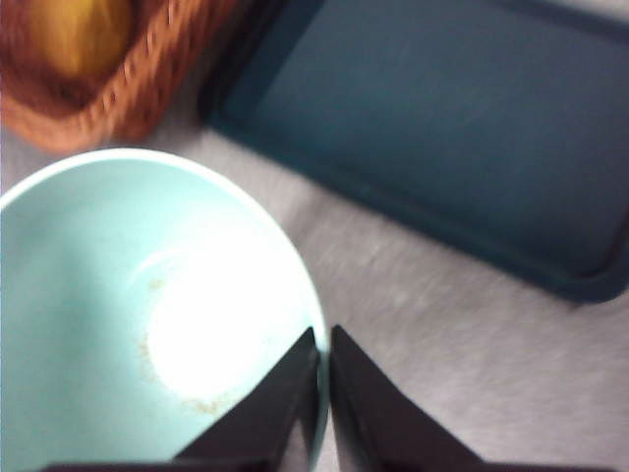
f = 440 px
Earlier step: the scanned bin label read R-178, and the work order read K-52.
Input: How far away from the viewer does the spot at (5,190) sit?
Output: about 0.311 meters
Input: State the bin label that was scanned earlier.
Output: The scanned bin label was R-178.
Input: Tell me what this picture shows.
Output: It shows a black gripper at the edge of a pale mint dish, with a dark tray and part of a woven basket nearby on a grey surface.
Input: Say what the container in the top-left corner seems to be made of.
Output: It seems to be made of woven wicker or a similar material.
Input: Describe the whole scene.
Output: A pale mint bowl or dish fills the lower left, with the black gripper at its rim. A dark, shallow tray lies on a grey surface at the upper right. In the top-left corner is part of a reddish-brown woven basket holding a blurry yellowish-brown object.
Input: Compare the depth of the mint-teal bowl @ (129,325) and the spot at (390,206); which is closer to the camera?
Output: the mint-teal bowl @ (129,325)
